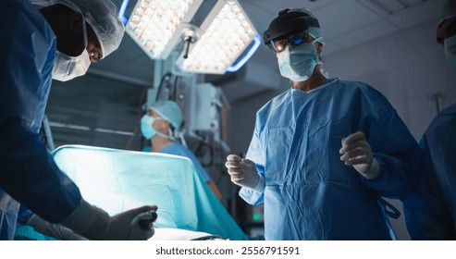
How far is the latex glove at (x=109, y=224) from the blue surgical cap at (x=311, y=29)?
about 90 cm
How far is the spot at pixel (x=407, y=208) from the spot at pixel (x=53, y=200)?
about 102 cm
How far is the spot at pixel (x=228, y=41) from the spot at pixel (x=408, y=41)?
about 91 cm
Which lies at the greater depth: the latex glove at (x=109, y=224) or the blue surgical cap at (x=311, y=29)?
the blue surgical cap
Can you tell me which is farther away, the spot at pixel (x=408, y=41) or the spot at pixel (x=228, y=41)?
the spot at pixel (x=228, y=41)
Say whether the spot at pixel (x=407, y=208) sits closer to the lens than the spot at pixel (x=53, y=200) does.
no
